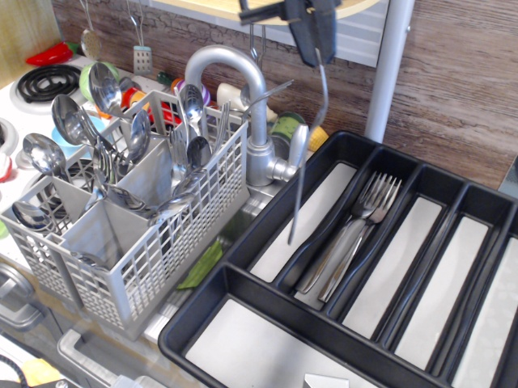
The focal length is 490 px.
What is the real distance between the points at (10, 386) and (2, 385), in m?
0.005
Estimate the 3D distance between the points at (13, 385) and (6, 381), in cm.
0.5
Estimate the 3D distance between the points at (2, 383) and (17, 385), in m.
0.008
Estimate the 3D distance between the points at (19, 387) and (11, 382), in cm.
0.6
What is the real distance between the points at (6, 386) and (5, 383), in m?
0.002
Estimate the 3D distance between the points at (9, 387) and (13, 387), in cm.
0.2
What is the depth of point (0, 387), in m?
0.252
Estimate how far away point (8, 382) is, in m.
0.254
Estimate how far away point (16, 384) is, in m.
0.253
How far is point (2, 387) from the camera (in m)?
0.252
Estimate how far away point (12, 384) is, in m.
0.253
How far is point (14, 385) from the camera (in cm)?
25.3
